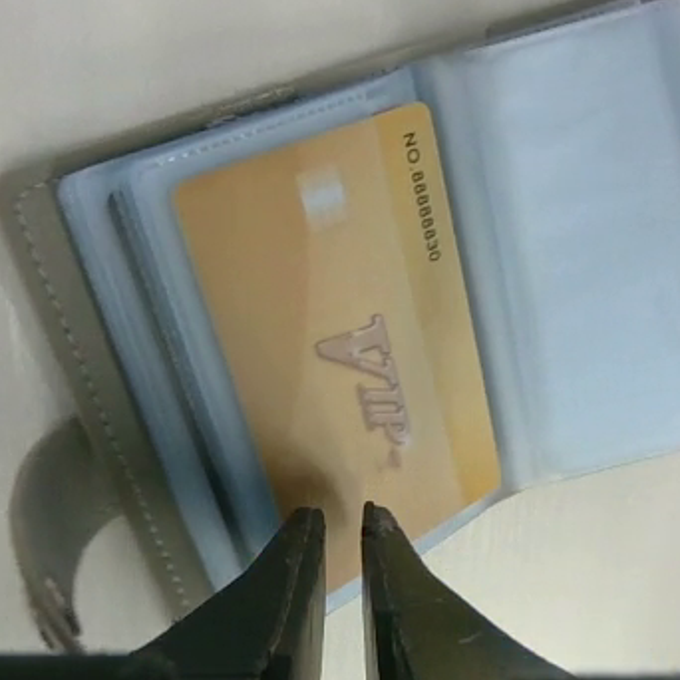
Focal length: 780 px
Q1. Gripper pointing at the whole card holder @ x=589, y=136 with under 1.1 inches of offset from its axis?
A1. No.

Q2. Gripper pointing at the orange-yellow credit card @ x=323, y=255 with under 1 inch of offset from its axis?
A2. No.

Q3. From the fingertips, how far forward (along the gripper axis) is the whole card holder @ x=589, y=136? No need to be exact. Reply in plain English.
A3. The fingertips would draw even with the whole card holder @ x=589, y=136 after a forward move of 6 centimetres.

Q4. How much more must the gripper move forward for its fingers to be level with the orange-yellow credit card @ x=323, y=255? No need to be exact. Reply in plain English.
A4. The forward offset of the orange-yellow credit card @ x=323, y=255 from the gripper's fingertips along the approach axis is 3 centimetres.

